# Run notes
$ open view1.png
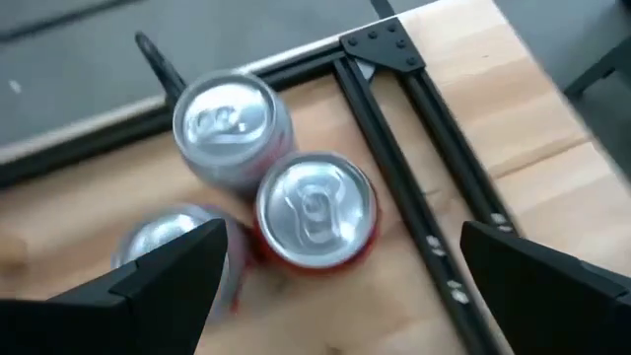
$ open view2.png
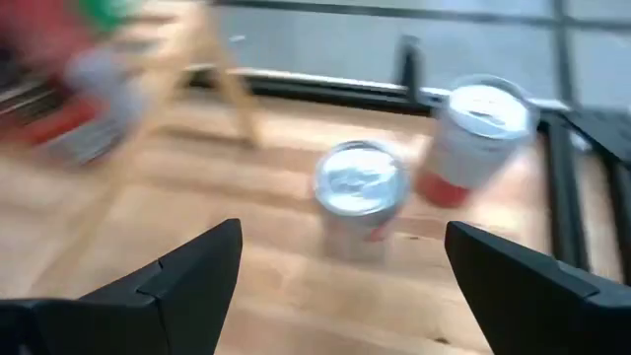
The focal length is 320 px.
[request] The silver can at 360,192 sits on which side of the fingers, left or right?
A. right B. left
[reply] A. right
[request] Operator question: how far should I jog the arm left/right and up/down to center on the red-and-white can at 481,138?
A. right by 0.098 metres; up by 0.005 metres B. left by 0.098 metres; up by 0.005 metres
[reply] A. right by 0.098 metres; up by 0.005 metres
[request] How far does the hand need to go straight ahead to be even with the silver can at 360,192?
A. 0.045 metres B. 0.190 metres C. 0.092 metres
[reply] C. 0.092 metres
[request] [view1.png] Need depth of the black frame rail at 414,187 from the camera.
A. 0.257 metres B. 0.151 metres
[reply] A. 0.257 metres
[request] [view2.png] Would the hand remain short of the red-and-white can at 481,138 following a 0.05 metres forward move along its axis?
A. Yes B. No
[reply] A. Yes
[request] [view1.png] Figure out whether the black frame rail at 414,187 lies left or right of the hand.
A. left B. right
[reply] B. right
